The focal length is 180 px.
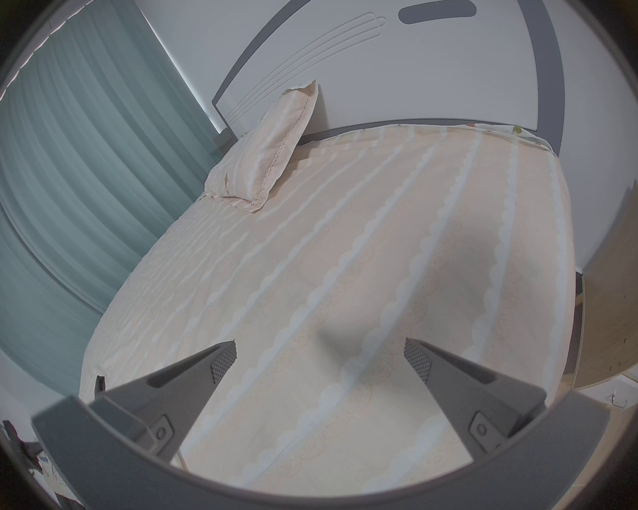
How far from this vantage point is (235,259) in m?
0.309

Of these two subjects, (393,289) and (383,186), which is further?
(383,186)

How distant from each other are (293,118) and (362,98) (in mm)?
201

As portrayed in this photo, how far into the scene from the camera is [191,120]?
1006 mm

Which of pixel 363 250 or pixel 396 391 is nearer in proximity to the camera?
pixel 396 391

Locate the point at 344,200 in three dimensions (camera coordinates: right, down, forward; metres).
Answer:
(0.042, -0.091, 0.292)

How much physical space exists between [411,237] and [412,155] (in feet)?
0.723

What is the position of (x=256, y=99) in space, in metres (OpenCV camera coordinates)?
(-0.283, -0.711, 0.635)

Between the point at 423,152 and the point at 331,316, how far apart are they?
1.148 feet

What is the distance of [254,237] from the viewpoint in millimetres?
332

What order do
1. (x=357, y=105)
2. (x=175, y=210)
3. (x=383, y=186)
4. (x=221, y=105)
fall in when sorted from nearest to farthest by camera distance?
1. (x=383, y=186)
2. (x=357, y=105)
3. (x=221, y=105)
4. (x=175, y=210)

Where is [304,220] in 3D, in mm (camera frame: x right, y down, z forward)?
(-25, -58, 299)

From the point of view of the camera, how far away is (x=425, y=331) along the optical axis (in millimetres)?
130

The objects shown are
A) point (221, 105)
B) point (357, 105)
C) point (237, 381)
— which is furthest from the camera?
point (221, 105)

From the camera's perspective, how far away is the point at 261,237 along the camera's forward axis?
317 mm

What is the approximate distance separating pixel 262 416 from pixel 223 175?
676 millimetres

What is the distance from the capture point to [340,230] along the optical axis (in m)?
0.250

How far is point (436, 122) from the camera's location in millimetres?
308

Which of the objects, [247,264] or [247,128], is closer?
[247,264]

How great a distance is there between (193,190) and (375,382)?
1675 millimetres

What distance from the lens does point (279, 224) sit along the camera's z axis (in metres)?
0.323

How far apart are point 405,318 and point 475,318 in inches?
2.44

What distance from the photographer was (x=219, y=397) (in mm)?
155
